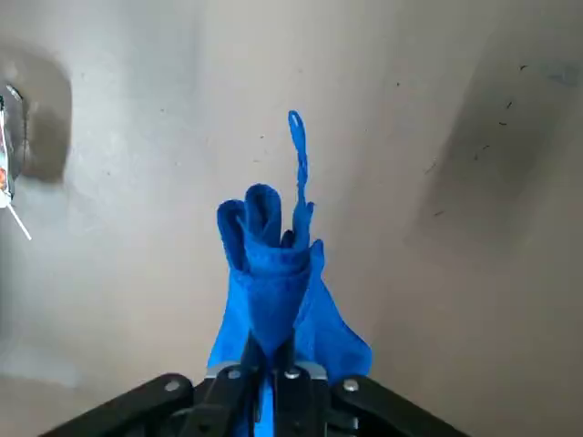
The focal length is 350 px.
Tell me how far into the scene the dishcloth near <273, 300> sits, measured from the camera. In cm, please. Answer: Approximately 13.0 centimetres.
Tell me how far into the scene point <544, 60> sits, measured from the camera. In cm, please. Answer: Approximately 34.9 centimetres.
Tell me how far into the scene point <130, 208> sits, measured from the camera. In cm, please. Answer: Approximately 44.5 centimetres.
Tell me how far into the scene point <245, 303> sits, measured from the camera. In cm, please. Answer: Approximately 13.2 centimetres.
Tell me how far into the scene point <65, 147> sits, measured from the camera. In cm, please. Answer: Approximately 42.2 centimetres.
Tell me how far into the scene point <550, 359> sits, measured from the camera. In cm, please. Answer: Approximately 48.2 centimetres.
